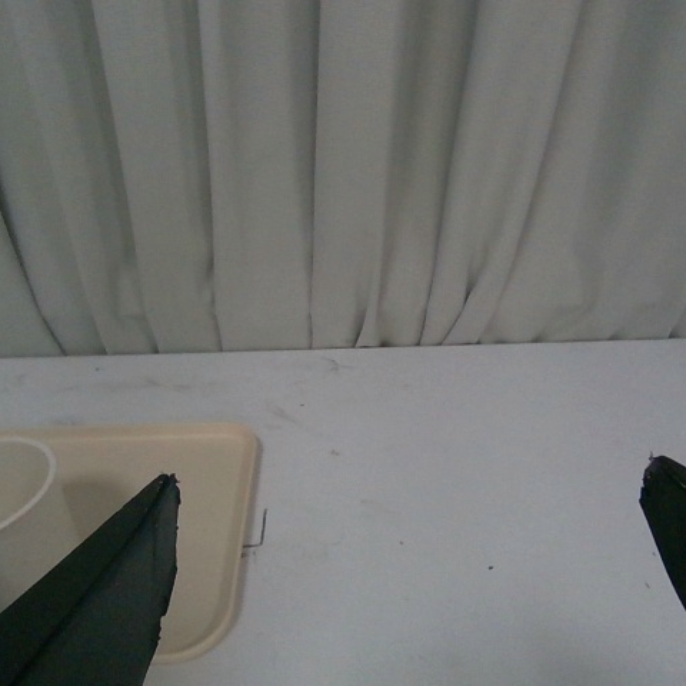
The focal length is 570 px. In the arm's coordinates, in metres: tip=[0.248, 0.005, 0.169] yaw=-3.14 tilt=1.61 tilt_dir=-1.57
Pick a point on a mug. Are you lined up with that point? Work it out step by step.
Mug: at (20, 515)
Where the gripper would land if it went straight down: below the picture
Offset right in the picture ≈ -0.192 m
Offset up in the picture ≈ 0.159 m
Picture right, in the arm's axes = (cos(yaw), sin(yaw)) = (cos(-3.14), sin(-3.14)) = (-1.000, -0.002)
Picture up, in the arm's axes = (-sin(yaw), cos(yaw)) = (0.002, -1.000)
Move = offset right × picture right + offset up × picture up = -0.192 × (-1.000, -0.002) + 0.159 × (0.002, -1.000) = (0.192, -0.159) m
Goal = tip + move = (0.248, 0.005) + (0.192, -0.159) = (0.440, -0.154) m
Length of the move = √(0.192² + (-0.159)²) = 0.249 m
Lined up (within 0.02 m)? 0.249 ≥ 0.02, so no
